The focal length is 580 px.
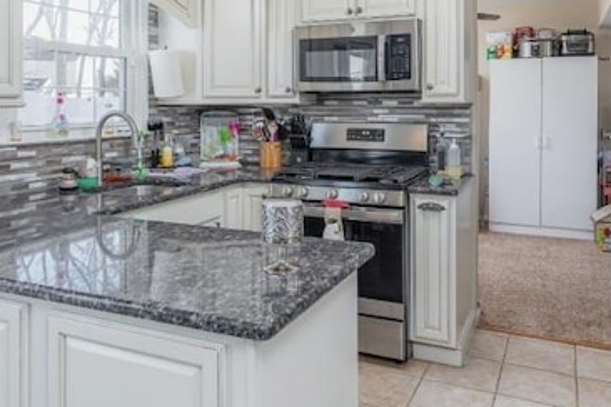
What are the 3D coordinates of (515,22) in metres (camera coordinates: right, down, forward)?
(2.31, -2.00, 6.23)

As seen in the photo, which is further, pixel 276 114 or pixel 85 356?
pixel 276 114

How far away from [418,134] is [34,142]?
2.13m

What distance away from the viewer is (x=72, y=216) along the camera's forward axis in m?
2.31

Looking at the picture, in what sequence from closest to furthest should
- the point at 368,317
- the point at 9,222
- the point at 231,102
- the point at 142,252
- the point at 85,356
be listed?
the point at 85,356, the point at 142,252, the point at 9,222, the point at 368,317, the point at 231,102

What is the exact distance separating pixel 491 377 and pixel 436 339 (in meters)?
0.33

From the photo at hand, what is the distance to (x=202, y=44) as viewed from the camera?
11.9 feet

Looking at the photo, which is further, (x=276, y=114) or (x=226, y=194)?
(x=276, y=114)

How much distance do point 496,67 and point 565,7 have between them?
105cm

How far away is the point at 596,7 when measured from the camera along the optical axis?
232 inches

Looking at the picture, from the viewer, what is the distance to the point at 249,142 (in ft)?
13.4

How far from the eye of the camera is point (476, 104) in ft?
11.8

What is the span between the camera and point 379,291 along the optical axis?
10.2 feet

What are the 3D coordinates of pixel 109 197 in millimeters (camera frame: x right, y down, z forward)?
(-898, -31, 2759)

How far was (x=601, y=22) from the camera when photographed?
5423mm

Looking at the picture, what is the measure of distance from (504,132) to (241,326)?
545 cm

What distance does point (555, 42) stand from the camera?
5.69 m

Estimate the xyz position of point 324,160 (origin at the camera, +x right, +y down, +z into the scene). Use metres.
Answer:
(0.13, -0.28, 3.85)

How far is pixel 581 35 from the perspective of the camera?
554cm

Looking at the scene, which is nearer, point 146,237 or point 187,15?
point 146,237

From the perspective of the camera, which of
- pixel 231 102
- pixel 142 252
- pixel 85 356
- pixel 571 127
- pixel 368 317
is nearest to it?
pixel 85 356

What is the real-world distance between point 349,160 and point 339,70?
1.98 ft

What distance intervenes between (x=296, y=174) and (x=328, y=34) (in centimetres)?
88
